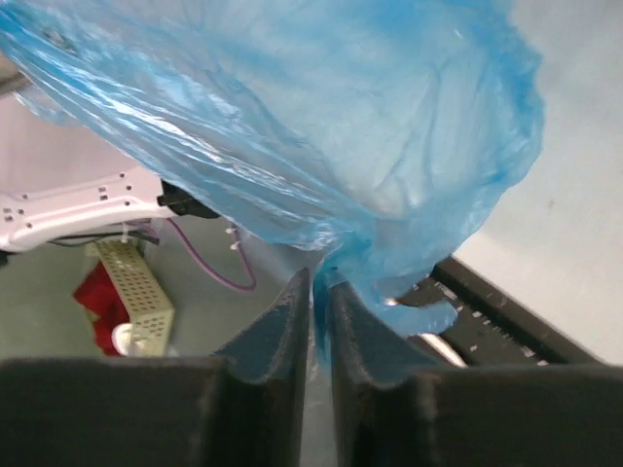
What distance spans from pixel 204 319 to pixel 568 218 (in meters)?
0.318

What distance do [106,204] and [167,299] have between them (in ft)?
1.285

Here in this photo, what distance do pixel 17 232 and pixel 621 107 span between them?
58.7cm

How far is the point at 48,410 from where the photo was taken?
3.7cm

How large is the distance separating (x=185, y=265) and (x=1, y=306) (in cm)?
33.5

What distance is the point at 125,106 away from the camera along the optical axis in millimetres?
147

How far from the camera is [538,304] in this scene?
13.69 inches

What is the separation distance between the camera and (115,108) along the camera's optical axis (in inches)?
5.79

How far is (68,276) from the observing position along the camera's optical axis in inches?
35.01

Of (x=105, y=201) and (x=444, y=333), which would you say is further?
(x=105, y=201)

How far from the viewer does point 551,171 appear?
33.3 centimetres

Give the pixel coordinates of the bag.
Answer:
(296, 117)

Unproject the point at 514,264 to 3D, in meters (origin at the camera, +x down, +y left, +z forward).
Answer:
(0.027, -0.177, 0.359)

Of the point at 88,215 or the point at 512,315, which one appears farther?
the point at 88,215

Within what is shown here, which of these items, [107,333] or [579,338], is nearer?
[579,338]

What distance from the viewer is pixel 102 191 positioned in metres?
0.486

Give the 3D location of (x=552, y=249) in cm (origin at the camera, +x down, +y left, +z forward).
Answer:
(1.3, -19.8, 33.7)

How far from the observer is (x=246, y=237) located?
635 mm
